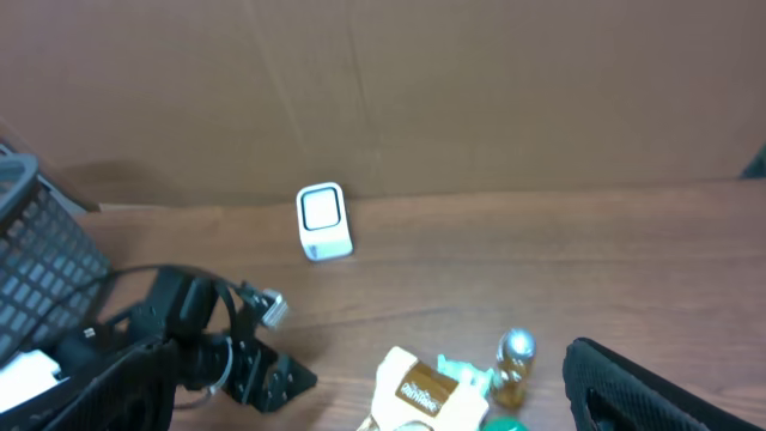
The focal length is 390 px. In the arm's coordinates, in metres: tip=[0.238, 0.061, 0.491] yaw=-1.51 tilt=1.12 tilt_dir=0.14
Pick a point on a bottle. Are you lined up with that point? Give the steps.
Bottle: pixel (517, 348)
Going straight down, the gripper lands: below the image
Error right in the image ≈ 0.097 m
Error up in the image ≈ 0.124 m
Image right, in the arm's axes = (cos(yaw), sin(yaw)) = (cos(-1.51), sin(-1.51)) = (0.061, -0.998)
Image up, in the arm's axes = (-sin(yaw), cos(yaw)) = (0.998, 0.061)
Move = error right × image right + error up × image up = 0.097 × (0.061, -0.998) + 0.124 × (0.998, 0.061) = (0.130, -0.089) m
Goal = tip + move = (0.238, 0.061) + (0.130, -0.089) = (0.368, -0.028) m
Distance to move = √(0.130² + (-0.089)²) = 0.158 m
Lined up (within 0.02 m)? 0.158 ≥ 0.02, so no
